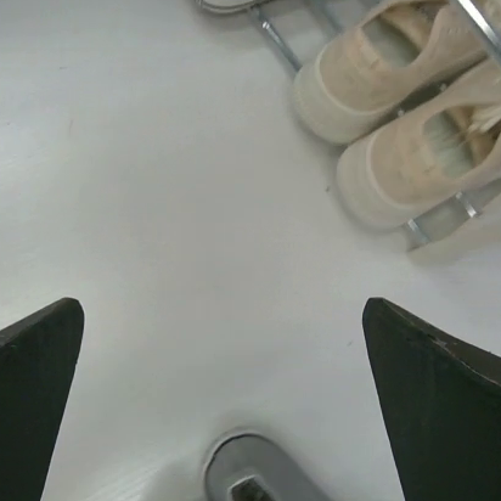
Turn the picture upside down. Is the grey shoe near <257, 490> now to the right or left of the beige shoe near <414, 40>?
(A) right
(B) left
=> (A)
If the photo is revealed on screen with a downward wipe, which of the beige shoe near <414, 40> or the grey shoe near <257, 490> shows up first?
(A) the beige shoe
(B) the grey shoe
=> (A)
Cropping away the upper part of the picture bit by bit, which of the grey shoe near <257, 490> or the beige shoe near <414, 40> is the last to remain?
(A) the beige shoe
(B) the grey shoe
=> (B)
